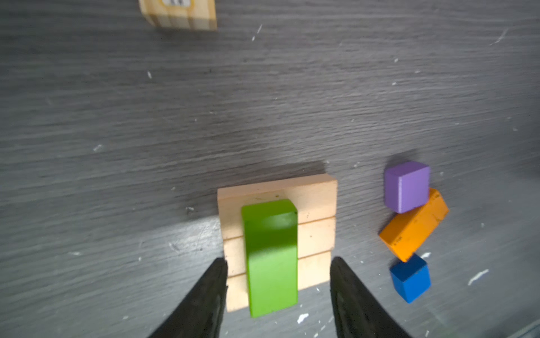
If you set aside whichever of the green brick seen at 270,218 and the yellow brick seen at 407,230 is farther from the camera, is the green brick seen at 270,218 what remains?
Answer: yes
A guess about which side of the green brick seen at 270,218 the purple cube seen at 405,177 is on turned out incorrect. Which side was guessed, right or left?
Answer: left
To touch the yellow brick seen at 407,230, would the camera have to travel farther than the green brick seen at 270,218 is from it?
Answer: yes
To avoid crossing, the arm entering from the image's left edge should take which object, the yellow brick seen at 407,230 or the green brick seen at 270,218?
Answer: the green brick
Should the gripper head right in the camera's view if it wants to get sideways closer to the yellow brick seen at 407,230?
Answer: yes
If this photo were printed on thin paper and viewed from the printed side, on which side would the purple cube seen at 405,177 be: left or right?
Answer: right
